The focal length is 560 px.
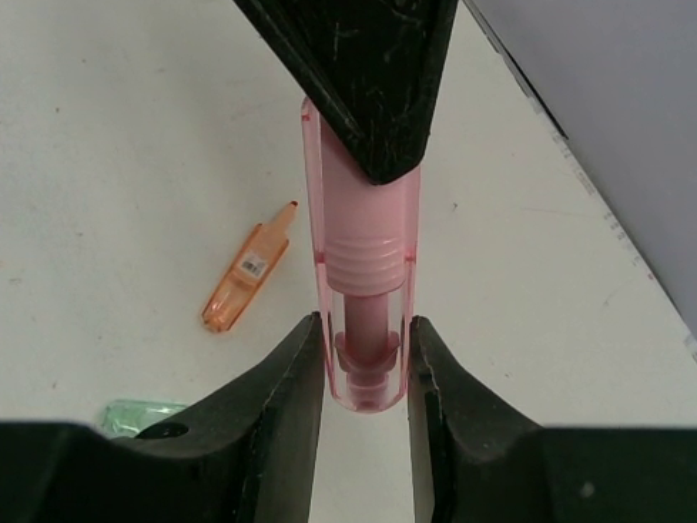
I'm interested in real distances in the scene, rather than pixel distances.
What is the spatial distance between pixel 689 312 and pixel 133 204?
0.536 metres

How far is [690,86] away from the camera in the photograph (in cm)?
48.8

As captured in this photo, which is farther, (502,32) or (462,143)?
(502,32)

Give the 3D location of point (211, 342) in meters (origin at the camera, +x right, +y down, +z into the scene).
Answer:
(-0.087, 0.052, 0.365)

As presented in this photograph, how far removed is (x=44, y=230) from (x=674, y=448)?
387 millimetres

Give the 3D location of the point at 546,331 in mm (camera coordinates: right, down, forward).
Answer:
(170, 60, 468)

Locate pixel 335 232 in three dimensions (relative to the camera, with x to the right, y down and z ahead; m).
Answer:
(-0.003, -0.007, 0.131)

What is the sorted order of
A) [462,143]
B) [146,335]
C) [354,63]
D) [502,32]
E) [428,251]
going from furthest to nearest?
[502,32] > [462,143] > [428,251] > [146,335] > [354,63]

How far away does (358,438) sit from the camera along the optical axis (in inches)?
14.69

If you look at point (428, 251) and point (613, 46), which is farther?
point (613, 46)

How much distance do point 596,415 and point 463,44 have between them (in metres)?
0.392

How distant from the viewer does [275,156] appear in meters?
0.441

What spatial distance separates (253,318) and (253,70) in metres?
0.214

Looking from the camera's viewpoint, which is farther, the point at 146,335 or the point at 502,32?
the point at 502,32

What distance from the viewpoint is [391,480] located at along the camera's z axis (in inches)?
14.53

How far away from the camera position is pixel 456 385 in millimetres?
95

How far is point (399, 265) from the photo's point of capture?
13.4 cm

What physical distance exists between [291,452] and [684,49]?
547mm

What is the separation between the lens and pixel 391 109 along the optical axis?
4.33 inches

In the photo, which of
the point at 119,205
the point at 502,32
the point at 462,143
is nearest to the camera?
the point at 119,205

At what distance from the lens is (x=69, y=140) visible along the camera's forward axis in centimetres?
38.7

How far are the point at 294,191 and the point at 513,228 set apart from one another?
0.674 ft

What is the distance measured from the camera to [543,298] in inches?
18.95
